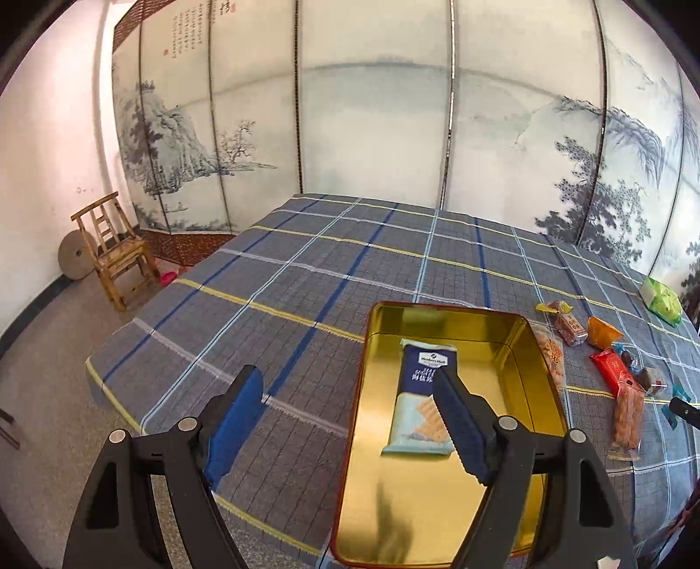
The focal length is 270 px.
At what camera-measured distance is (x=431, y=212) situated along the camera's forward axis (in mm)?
633

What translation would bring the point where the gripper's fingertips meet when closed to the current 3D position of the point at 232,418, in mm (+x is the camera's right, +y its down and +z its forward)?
(-38, 5, -54)

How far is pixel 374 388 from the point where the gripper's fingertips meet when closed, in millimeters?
125

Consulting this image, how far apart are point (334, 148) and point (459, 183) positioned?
414mm

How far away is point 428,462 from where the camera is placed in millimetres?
184

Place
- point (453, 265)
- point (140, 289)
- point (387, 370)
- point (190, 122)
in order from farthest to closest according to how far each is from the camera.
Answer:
point (140, 289) > point (190, 122) > point (453, 265) > point (387, 370)

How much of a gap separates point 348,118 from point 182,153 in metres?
0.902

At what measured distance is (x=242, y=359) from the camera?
0.881 ft

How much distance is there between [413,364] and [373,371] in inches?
1.57

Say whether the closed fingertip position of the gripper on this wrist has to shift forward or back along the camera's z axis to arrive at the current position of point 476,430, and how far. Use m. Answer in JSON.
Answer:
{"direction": "back", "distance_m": 0.061}

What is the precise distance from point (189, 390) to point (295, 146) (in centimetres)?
86.1

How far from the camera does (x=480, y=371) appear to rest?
25.5 centimetres

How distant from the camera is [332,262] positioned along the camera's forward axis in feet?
1.402

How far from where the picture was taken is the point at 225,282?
1.258 feet

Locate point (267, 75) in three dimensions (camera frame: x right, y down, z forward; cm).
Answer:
(-28.8, -79.3, 68.5)

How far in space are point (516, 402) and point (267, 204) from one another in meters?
1.086

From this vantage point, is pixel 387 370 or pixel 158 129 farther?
pixel 158 129

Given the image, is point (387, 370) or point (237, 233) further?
point (237, 233)

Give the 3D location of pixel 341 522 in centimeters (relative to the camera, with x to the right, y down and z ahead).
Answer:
(-0.5, 16.4, 14.6)

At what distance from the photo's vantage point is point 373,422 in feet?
0.706

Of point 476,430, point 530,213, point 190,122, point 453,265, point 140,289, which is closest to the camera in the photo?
point 476,430

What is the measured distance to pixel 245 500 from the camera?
154mm

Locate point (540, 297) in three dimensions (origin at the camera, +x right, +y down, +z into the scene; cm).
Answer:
(31.3, -0.1, 35.7)

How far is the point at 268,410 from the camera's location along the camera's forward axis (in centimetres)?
22.3

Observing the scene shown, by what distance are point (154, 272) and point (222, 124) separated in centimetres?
112.1

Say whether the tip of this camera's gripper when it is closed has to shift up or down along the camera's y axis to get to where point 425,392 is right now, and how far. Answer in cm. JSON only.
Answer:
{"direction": "down", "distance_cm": 4.8}

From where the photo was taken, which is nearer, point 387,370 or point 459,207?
point 387,370
